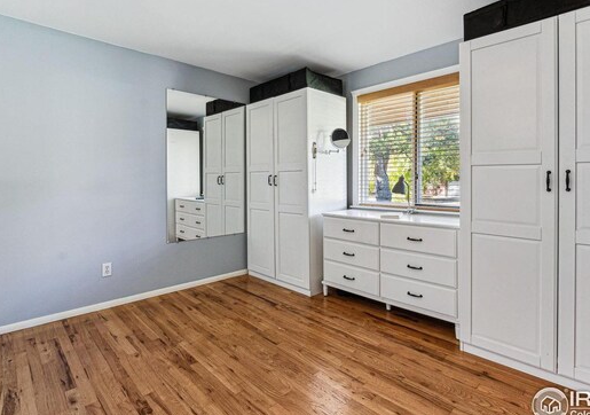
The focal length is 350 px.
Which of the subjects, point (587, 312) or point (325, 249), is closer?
point (587, 312)

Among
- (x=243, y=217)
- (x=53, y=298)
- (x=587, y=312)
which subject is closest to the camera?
(x=587, y=312)

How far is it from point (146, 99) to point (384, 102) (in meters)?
2.36

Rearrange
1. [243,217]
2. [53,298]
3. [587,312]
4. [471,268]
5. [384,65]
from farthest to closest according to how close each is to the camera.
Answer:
[243,217], [384,65], [53,298], [471,268], [587,312]

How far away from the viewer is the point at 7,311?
269cm

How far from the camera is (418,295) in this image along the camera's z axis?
2707 millimetres

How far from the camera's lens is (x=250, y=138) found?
13.1 ft

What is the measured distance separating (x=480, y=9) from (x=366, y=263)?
2.04m

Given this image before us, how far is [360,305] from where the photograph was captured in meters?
3.16

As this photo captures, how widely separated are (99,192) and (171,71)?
1373 millimetres

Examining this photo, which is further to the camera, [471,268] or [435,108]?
[435,108]

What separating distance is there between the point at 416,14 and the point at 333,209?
6.30ft

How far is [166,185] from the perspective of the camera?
3.49m

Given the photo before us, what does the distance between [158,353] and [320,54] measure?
2.84m

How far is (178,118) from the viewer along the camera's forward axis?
356 centimetres

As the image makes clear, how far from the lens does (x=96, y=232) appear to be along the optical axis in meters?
3.08

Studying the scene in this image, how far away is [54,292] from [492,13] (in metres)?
3.75

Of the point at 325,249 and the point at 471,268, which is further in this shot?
the point at 325,249

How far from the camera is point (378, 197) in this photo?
3.67 m

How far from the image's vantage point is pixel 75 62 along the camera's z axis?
115 inches

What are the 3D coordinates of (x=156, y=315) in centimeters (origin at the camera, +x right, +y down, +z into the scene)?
(-116, 91, 298)

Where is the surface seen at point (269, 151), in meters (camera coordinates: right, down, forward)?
(-0.27, -0.61, 3.77)

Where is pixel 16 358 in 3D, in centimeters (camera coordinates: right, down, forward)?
(-179, 97, 232)
